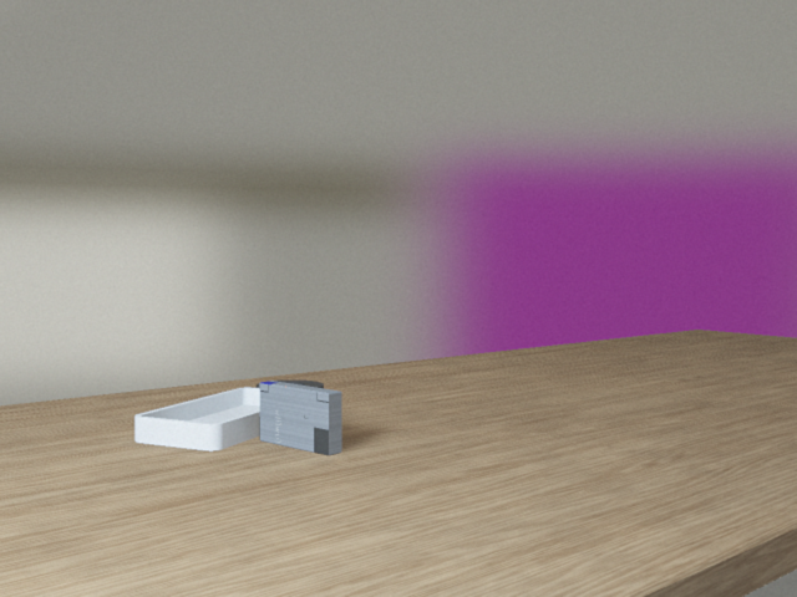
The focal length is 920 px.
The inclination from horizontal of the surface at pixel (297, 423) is 90 degrees.
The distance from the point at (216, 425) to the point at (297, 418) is 66 millimeters.
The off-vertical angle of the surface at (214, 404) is 1 degree.
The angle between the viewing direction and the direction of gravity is 86 degrees.
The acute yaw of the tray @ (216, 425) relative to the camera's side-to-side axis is 67 degrees.
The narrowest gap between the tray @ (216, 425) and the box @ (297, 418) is 11 millimeters.
